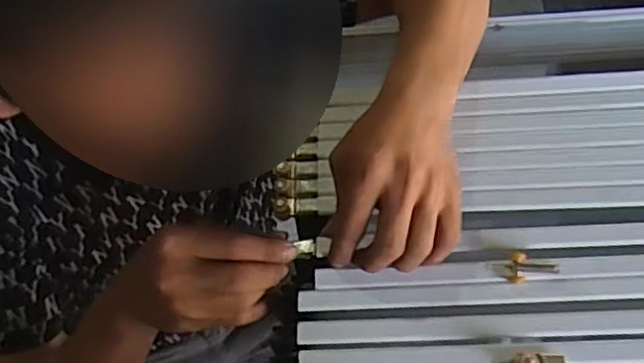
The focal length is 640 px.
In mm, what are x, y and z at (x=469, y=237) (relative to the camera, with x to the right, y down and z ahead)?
(111, 42, 484)

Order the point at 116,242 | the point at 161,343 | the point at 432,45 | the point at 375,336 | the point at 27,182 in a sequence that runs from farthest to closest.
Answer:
the point at 161,343
the point at 116,242
the point at 27,182
the point at 432,45
the point at 375,336

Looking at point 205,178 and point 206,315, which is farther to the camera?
point 205,178

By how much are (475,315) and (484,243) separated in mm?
56

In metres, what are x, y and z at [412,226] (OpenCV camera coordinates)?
(0.062, 0.031, 0.442)

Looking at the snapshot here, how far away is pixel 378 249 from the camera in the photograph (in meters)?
0.446

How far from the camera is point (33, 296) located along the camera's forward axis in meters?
0.618

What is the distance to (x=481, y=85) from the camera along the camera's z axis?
551mm

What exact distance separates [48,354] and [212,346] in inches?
16.14

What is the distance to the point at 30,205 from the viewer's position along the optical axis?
0.612 meters

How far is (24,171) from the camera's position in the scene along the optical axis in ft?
1.969

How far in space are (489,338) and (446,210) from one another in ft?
0.311

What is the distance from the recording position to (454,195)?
0.452 m

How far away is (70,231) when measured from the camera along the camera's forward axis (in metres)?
0.647

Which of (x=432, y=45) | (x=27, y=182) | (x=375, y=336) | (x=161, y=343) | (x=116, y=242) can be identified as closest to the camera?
(x=375, y=336)

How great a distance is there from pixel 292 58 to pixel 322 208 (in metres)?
0.130

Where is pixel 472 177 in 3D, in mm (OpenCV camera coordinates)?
(116, -3, 496)

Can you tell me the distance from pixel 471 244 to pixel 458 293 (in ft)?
0.132

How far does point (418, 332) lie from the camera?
18.12 inches

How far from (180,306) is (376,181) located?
16.7 cm

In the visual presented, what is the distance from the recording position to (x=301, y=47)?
538mm

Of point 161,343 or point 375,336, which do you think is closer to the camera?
point 375,336
